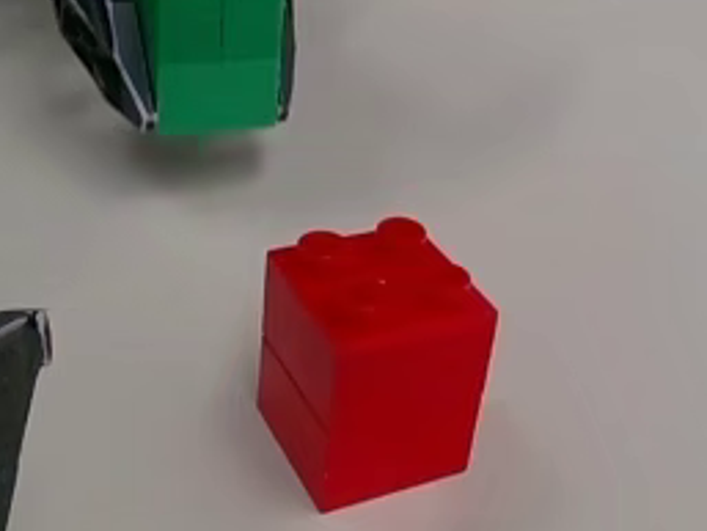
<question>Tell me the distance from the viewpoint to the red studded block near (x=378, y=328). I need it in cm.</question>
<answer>roughly 17.8 cm</answer>
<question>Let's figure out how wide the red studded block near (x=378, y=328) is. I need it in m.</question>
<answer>roughly 0.042 m</answer>
